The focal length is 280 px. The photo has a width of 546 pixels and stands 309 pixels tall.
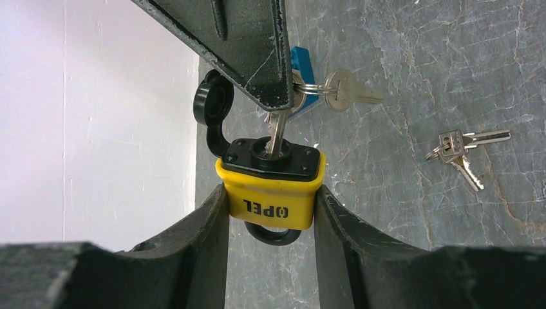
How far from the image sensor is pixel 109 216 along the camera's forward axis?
55.1cm

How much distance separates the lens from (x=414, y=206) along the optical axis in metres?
0.22

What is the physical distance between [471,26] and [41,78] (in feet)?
2.03

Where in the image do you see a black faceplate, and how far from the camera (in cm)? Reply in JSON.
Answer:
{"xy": [299, 162], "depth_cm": 12.4}

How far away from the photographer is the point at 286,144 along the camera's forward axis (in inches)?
5.04

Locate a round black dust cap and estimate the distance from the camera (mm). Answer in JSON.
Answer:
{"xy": [211, 103], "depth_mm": 113}

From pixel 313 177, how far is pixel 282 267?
0.28 meters

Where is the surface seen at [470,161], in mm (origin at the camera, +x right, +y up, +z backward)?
(133, -4, -190)

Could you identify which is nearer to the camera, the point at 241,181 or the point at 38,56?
the point at 241,181

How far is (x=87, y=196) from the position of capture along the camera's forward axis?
528 mm

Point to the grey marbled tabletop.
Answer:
(418, 244)

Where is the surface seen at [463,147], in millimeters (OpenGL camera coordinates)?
(128, 5, -189)

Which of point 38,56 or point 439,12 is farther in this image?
point 38,56

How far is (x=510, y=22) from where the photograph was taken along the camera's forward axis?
173 mm

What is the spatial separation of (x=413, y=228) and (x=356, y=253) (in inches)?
7.15

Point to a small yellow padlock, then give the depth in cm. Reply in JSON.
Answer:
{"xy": [270, 193], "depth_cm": 12.4}

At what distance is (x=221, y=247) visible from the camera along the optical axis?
0.355 feet

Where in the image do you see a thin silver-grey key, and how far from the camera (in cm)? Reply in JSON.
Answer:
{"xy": [277, 132], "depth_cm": 11.9}

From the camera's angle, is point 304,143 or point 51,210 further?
point 51,210

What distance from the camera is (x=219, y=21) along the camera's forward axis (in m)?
0.10

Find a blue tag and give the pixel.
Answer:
(304,67)

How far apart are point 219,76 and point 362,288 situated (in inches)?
3.47

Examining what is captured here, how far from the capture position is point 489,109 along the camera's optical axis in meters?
0.18
